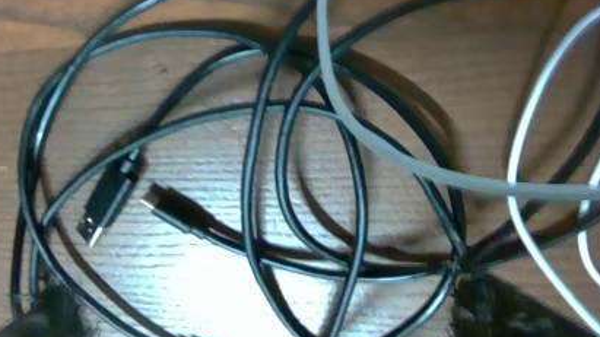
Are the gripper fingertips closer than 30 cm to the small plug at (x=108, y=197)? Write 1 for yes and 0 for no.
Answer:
1
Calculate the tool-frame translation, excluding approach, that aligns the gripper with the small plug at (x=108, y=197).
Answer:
left: 6.3 cm, then down: 3.2 cm
